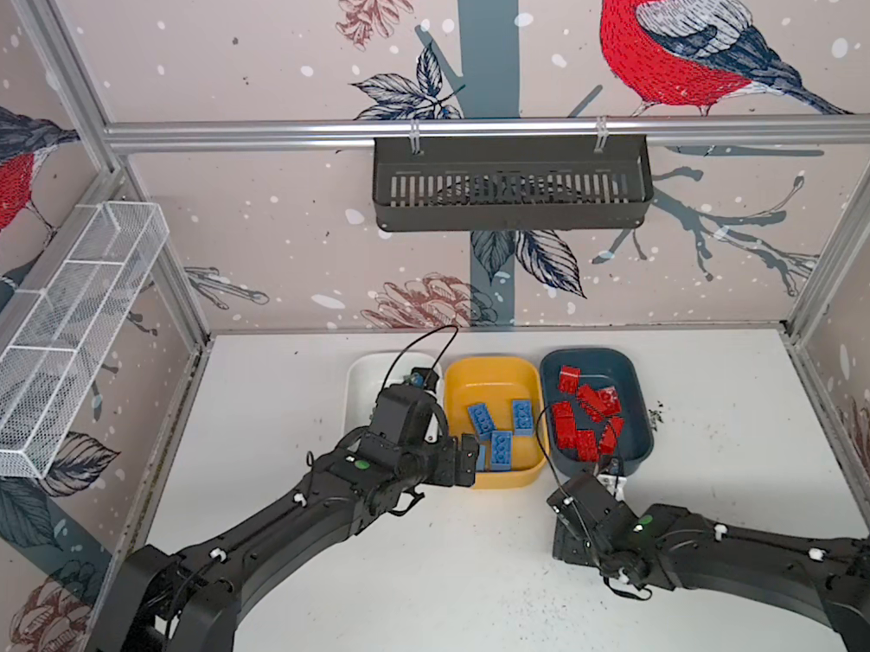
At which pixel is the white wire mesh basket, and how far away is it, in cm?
(14, 425), 70.7 cm
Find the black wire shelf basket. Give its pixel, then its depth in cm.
(463, 184), 108.1 cm
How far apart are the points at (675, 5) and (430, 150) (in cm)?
38.6
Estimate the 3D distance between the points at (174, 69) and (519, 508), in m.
0.823
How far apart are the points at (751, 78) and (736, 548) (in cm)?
70.9
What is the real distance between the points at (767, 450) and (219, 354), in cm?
101.6
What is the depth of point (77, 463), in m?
0.916
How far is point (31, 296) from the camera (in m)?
0.777
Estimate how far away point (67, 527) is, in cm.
88.4
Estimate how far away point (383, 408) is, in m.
0.680
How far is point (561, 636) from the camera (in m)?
0.862
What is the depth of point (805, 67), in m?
0.906
